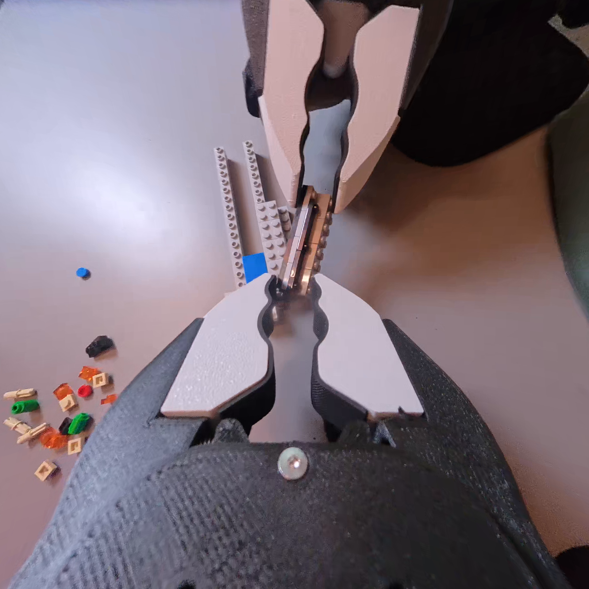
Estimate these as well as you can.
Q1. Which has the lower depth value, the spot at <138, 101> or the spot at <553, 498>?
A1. The spot at <553, 498> is nearer the lens.

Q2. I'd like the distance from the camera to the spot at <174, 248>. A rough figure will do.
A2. That's 20 centimeters.

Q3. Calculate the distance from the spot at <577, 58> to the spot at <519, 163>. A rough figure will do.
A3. Close to 10 centimeters.

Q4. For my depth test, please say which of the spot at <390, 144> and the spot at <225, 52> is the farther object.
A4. The spot at <225, 52> is the farther one.

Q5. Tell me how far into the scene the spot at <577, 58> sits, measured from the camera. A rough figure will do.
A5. 21 centimeters.

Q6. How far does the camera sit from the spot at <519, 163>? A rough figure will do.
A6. About 20 centimeters from the camera.

